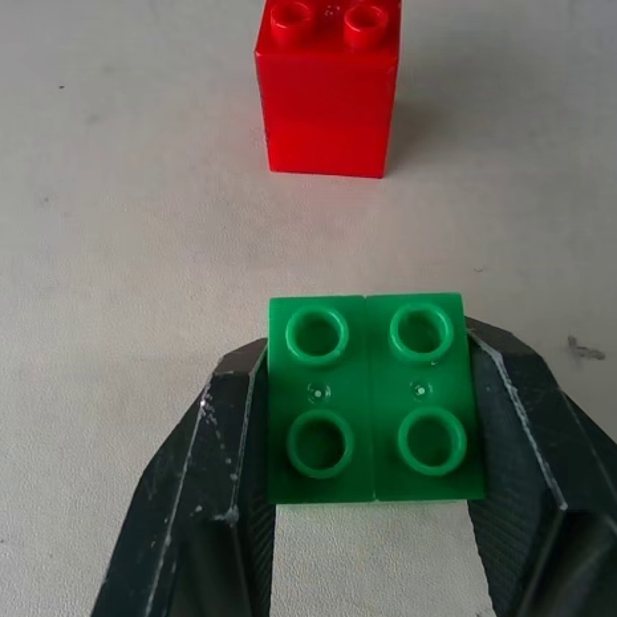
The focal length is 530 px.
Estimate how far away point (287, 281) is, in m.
0.143
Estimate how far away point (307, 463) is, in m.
0.076
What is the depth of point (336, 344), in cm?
8.7
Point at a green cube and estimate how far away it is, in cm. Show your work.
Pixel: (377, 397)
Edge pixels: (269, 400), (474, 396)
Size in the image = √((474 - 269)² + (400 - 396)²) = 205 px
True size ≈ 3.2 cm
Depth = focal length · true size / size in the image = 530 · 3.2 / 205 = 8.3 cm
